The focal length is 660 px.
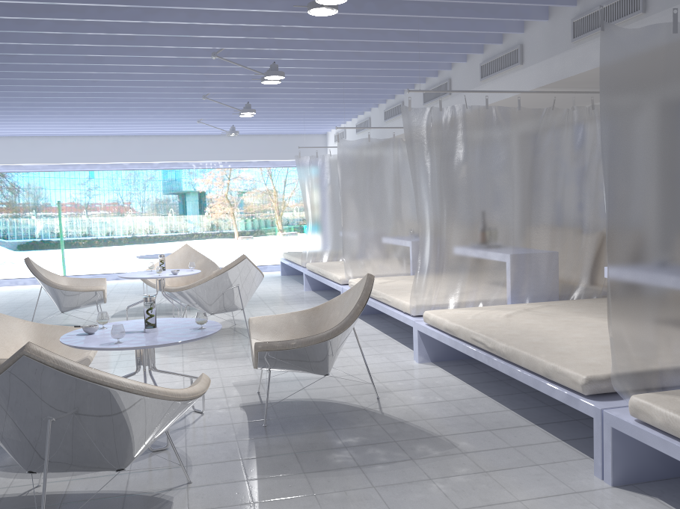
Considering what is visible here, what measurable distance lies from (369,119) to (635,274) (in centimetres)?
683

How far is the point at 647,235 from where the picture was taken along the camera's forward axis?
8.95 feet

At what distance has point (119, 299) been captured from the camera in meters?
8.89

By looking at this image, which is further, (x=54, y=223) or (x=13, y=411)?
(x=54, y=223)

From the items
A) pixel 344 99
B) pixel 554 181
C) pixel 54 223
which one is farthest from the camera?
pixel 54 223

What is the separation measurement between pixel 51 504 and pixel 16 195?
36.5ft

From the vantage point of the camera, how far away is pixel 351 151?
692 cm

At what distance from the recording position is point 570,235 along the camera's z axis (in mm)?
5110

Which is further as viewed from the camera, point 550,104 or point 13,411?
point 550,104

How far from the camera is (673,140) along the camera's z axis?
2.73m

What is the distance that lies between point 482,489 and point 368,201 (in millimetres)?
4580

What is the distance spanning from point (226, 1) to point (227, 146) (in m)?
7.40

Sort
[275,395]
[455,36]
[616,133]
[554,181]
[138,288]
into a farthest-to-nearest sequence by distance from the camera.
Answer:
[138,288] → [455,36] → [554,181] → [275,395] → [616,133]

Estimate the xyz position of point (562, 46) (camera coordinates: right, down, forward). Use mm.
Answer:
(1560, -1455, 4638)

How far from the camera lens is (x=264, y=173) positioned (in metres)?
13.5

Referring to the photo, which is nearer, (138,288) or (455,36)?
(455,36)

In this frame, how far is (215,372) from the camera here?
475 centimetres

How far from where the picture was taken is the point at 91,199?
12.7 meters

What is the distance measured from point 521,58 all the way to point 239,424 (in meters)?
3.51

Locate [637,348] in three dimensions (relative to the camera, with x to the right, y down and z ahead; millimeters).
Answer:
(1224, 387, 2741)

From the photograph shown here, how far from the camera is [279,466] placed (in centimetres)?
301

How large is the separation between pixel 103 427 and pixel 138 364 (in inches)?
47.7

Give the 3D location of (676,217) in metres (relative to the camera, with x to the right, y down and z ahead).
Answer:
(1.39, -0.15, 2.75)
